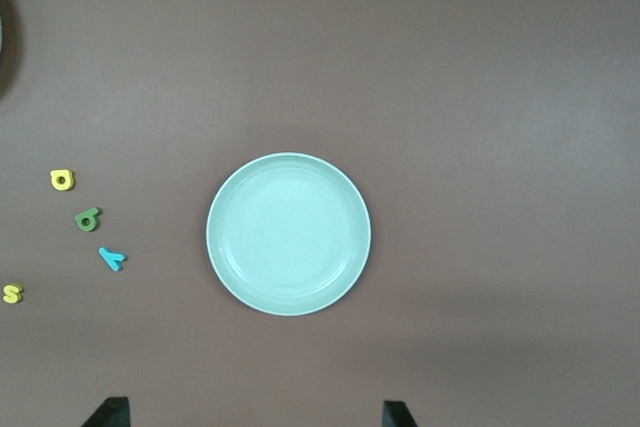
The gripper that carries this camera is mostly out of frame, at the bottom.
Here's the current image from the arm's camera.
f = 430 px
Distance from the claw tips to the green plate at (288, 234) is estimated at 38 cm.
